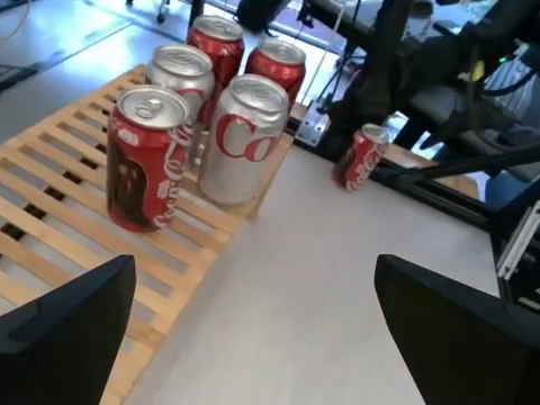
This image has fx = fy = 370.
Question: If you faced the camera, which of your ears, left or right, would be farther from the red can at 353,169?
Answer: right

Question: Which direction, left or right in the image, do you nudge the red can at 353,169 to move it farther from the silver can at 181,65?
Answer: right

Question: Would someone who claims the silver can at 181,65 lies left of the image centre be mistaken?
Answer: no

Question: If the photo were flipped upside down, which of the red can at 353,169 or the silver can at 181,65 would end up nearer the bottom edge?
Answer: the silver can

